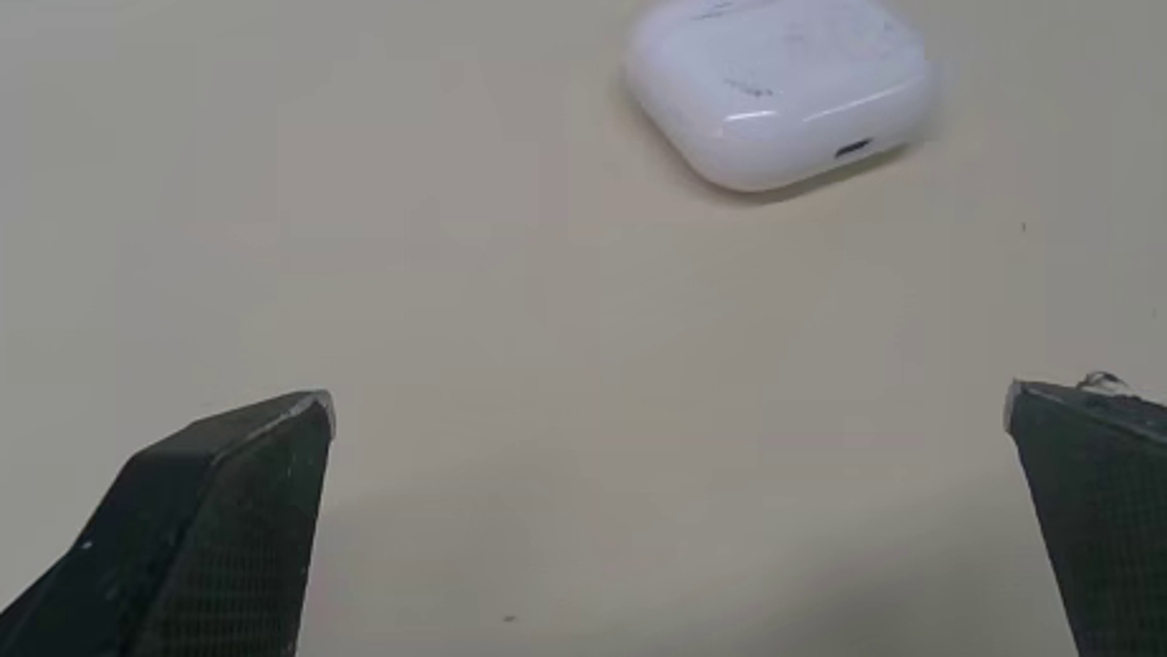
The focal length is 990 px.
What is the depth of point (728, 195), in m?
0.176
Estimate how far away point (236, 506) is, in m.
0.075
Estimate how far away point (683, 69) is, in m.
0.174
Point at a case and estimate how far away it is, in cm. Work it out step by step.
Location: (781, 74)
Edge pixels: (647, 116), (919, 38)
Apparent size = sqrt((919 - 647)^2 + (116 - 38)^2) = 283 px
Real size: about 5.4 cm
Depth = focal length * real size / apparent size = 990 * 5.4 / 283 = 18.9 cm
